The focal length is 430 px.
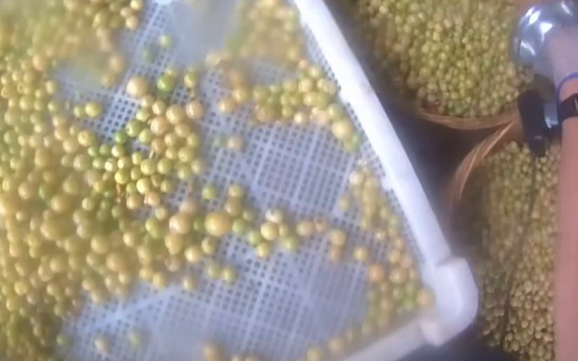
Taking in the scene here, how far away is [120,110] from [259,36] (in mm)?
160

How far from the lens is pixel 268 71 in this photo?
42.8 centimetres

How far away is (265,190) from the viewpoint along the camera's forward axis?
0.413 m

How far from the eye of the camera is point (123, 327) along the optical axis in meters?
0.369

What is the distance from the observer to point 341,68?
411 millimetres

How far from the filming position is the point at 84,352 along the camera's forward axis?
353 mm

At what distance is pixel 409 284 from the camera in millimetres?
408

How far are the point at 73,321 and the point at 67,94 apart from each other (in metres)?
0.229

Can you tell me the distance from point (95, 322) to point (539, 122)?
1.564ft

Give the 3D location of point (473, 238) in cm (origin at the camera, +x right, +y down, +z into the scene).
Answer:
(27.8, 8.5, 60.4)

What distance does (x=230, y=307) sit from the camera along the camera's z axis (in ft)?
1.267

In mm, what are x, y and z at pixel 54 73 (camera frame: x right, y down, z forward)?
(-246, -116, 399)

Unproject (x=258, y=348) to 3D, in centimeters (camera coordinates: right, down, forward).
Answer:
(-2.7, 15.6, 38.0)

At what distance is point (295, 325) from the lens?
1.282 feet

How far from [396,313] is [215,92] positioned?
28.3cm

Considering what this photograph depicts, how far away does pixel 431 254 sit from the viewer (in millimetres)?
394

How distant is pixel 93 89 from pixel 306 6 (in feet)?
0.757

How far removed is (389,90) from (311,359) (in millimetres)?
390
